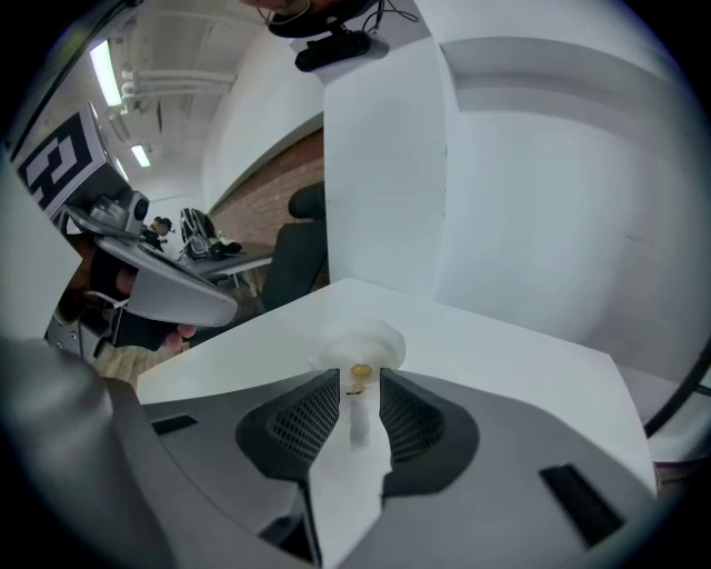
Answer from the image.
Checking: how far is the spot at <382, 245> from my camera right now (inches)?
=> Roughly 17.7 inches.
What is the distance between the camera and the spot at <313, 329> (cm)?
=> Roughly 31.1 centimeters.
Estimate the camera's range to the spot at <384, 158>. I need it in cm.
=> Roughly 36.3 centimeters.
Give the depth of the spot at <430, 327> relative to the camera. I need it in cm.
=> Roughly 31.0 centimeters.
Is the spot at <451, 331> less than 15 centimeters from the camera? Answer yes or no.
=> No.
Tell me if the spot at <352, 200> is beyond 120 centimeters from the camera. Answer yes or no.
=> No.
